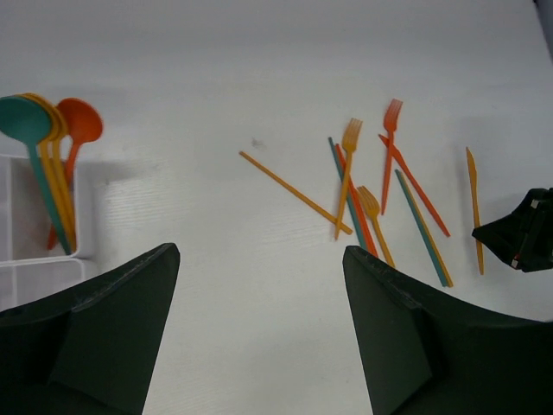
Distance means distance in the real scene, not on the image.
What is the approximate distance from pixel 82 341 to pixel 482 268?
0.578m

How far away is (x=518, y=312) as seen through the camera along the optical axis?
1.723 feet

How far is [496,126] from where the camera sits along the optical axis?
1.883ft

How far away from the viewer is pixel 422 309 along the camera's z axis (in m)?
0.077

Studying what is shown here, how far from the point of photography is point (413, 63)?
0.547 meters

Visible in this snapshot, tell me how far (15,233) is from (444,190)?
1.790ft

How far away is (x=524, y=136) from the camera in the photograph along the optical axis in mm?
588

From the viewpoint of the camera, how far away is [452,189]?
528mm

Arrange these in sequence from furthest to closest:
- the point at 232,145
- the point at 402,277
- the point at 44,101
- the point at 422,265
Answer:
1. the point at 422,265
2. the point at 232,145
3. the point at 44,101
4. the point at 402,277

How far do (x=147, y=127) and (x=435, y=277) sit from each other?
17.72 inches

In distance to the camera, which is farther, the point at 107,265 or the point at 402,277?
the point at 107,265

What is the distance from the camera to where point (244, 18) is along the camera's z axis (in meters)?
0.478

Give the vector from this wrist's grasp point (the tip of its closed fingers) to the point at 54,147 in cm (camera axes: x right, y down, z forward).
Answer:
(-19.4, -7.6, 15.4)

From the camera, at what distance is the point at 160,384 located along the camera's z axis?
37.7 centimetres

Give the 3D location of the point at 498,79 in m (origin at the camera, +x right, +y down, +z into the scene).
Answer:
(0.400, -0.237, 0.593)

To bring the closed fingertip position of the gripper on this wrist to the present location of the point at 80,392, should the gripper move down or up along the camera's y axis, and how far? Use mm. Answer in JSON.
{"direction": "down", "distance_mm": 24}

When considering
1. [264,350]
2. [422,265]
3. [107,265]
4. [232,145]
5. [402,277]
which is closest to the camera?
[402,277]

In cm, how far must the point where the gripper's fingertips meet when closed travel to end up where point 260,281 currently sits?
28.5

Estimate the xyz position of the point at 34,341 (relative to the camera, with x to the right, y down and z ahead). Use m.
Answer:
(-0.044, 0.024, 0.061)

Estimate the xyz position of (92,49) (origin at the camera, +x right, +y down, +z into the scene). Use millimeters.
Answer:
(-224, -202, 415)

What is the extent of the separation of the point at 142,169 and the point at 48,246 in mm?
131

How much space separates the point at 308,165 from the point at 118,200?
0.247m

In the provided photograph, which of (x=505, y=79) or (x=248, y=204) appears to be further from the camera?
(x=505, y=79)

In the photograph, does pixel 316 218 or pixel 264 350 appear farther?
pixel 316 218

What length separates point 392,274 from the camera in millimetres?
104

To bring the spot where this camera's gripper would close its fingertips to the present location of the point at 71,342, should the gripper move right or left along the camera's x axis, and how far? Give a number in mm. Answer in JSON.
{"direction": "left", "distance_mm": 38}

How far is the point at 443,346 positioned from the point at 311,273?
1.267 ft
